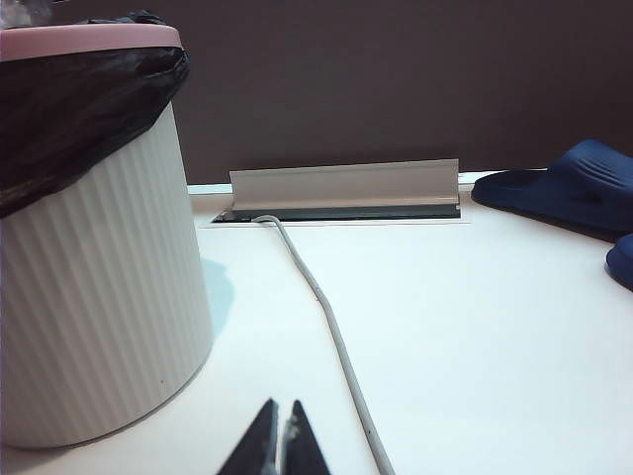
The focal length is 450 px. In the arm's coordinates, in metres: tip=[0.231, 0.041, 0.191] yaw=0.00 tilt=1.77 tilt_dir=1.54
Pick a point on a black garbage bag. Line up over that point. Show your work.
Black garbage bag: pixel (69, 109)
Spot straight below the gripper: below the image
Offset right in the image ≈ -0.120 m
Offset up in the image ≈ 0.170 m
Image right, in the arm's axes = (cos(yaw), sin(yaw)) = (cos(0.00), sin(0.00)) = (1.000, 0.000)
Image up, in the arm's axes = (-sin(yaw), cos(yaw)) = (0.000, 1.000)
Move = offset right · image right + offset up · image up = -0.120 · (1.000, 0.000) + 0.170 · (0.000, 1.000) = (-0.120, 0.170) m
Goal = tip + move = (0.231, 0.041) + (-0.120, 0.170) = (0.111, 0.211) m
Length of the move = √((-0.120)² + 0.170²) = 0.208 m
Lined up before moving (within 0.02 m)? 0.208 ≥ 0.02, so no
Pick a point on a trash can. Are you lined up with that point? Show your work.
Trash can: pixel (100, 296)
Spot straight below the gripper: below the image
Offset right in the image ≈ -0.146 m
Offset up in the image ≈ 0.178 m
Image right, in the arm's axes = (cos(yaw), sin(yaw)) = (cos(0.00), sin(0.00)) = (1.000, 0.000)
Image up, in the arm's axes = (-sin(yaw), cos(yaw)) = (0.000, 1.000)
Move = offset right · image right + offset up · image up = -0.146 · (1.000, 0.000) + 0.178 · (0.000, 1.000) = (-0.146, 0.178) m
Goal = tip + move = (0.231, 0.041) + (-0.146, 0.178) = (0.085, 0.219) m
Length of the move = √((-0.146)² + 0.178²) = 0.230 m
Lined up (within 0.02 m)? 0.230 ≥ 0.02, so no
